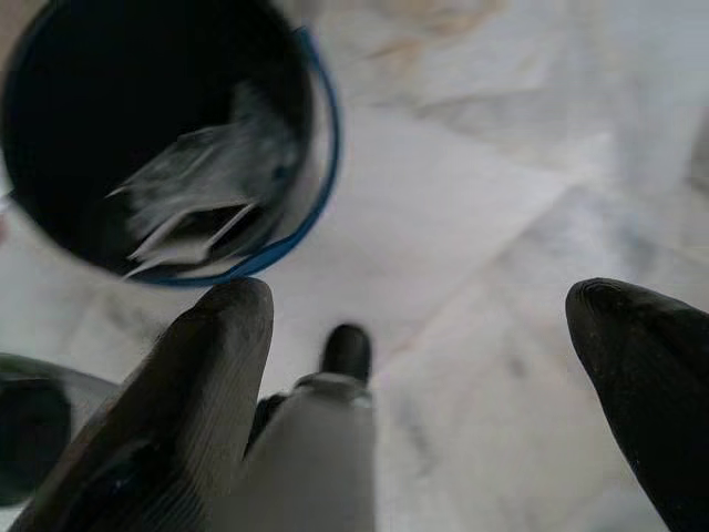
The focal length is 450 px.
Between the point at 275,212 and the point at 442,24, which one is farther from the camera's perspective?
the point at 442,24

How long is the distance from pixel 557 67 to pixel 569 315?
662 mm

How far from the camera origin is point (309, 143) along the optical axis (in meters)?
0.387

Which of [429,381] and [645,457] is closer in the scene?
[645,457]

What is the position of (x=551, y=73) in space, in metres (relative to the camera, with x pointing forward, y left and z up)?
(0.643, -0.292, 0.266)

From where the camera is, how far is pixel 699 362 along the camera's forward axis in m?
0.062

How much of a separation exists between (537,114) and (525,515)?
1.950 ft

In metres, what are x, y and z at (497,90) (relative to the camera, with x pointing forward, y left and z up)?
(0.647, -0.216, 0.243)

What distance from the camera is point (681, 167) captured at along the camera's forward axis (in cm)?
64.2

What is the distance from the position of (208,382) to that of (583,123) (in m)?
0.715

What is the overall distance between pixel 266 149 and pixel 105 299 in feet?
1.144

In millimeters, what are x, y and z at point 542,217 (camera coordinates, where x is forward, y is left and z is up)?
(651, -282, 59)

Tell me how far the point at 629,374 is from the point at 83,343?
2.512ft

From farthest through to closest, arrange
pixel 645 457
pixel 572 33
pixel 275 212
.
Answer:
1. pixel 572 33
2. pixel 275 212
3. pixel 645 457

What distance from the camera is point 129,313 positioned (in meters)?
0.678

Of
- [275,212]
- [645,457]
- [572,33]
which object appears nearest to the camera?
[645,457]

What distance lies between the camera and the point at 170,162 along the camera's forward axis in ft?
1.836

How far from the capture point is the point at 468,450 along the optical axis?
0.661 m

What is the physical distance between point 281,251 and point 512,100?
410 mm

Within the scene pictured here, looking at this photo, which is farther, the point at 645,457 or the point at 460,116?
the point at 460,116

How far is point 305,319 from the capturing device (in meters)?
0.662

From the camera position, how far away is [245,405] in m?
0.084

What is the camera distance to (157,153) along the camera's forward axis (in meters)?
0.572
